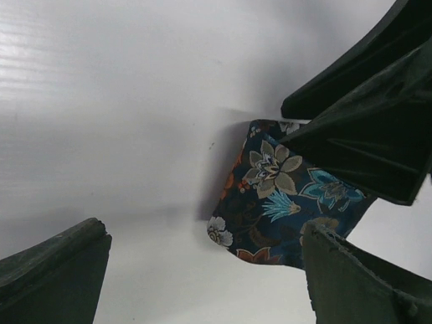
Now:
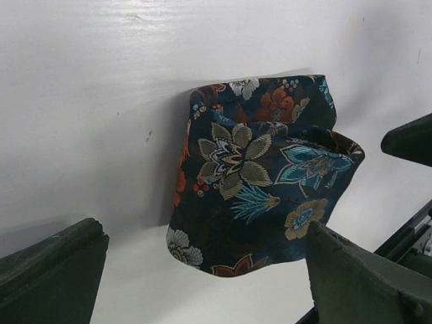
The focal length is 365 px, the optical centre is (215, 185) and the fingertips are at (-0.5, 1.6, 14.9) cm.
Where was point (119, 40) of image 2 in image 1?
[204, 76]
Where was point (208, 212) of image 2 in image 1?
[245, 205]
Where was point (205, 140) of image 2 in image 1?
[255, 152]
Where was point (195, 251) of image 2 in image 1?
[228, 234]
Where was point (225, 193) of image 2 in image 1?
[260, 193]
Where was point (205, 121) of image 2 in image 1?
[258, 139]
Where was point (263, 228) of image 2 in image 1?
[283, 229]
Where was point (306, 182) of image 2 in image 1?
[323, 201]
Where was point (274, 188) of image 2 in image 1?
[297, 198]
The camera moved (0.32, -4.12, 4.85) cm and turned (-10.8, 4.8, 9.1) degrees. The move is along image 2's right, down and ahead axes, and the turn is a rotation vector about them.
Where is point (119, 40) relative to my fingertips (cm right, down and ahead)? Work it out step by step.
Match in image 1: (204, 76)
Lens distortion: small
Without the rotation = (204, 76) rotated by (10.8, -4.8, -9.1) degrees = (147, 1)
Shift in y = 1 - 40 = -39 px
Pixels from centre = 1 - 185 = -184 px
Depth = (focal length × move down - pixels from centre × move ahead) / shift = (365 × (-4.12) - (-184) × 4.85) / (-39) = (-1503.8 - (-892.4)) / (-39) = -611.4 / (-39) = 15.7 cm
Right of the camera = (x - centre x) × depth / focal length = (119 - 215) × 15.7 / 365 = -4.1 cm
Down from the camera = (y - centre y) × depth / focal length = (40 - 185) × 15.7 / 365 = -6.2 cm
Offset = (right, down, depth) - fingertips = (-4.1, -6.2, 15.7) - (-0.5, 1.6, 14.9) = (-3.6, -7.8, 0.8) cm
Between the fingers? no
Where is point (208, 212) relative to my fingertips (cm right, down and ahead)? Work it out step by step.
Match in image 1: (245, 205)
Lens distortion: small
Without the rotation = (245, 205) rotated by (10.8, -4.8, -9.1) degrees = (212, 134)
Shift in y = 134 - 212 = -78 px
Pixels from centre = 134 - 185 = -51 px
Depth = (focal length × move down - pixels from centre × move ahead) / shift = (365 × (-4.12) - (-51) × 4.85) / (-78) = (-1503.8 - (-247.35)) / (-78) = -1256.45 / (-78) = 16.1 cm
Right of the camera = (x - centre x) × depth / focal length = (208 - 215) × 16.1 / 365 = -0.3 cm
Down from the camera = (y - centre y) × depth / focal length = (212 - 185) × 16.1 / 365 = 1.2 cm
Offset = (right, down, depth) - fingertips = (-0.3, 1.2, 16.1) - (-0.5, 1.6, 14.9) = (0.2, -0.4, 1.2) cm
Between the fingers? maybe
